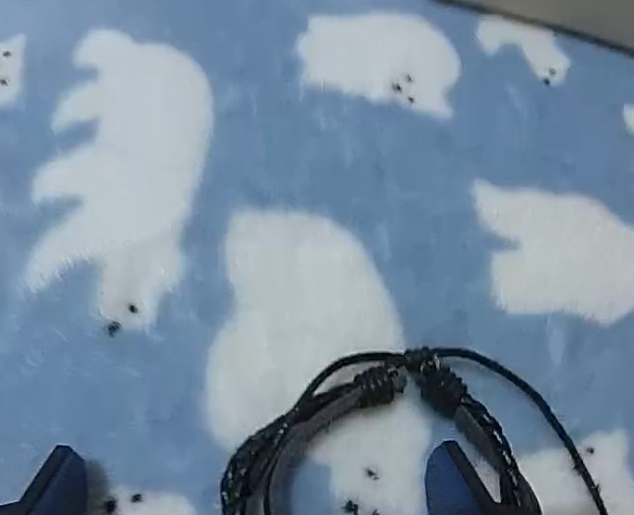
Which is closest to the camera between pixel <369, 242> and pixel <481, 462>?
pixel <481, 462>
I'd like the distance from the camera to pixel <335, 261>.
approximately 14.9 cm
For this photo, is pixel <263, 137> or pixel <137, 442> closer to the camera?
pixel <137, 442>
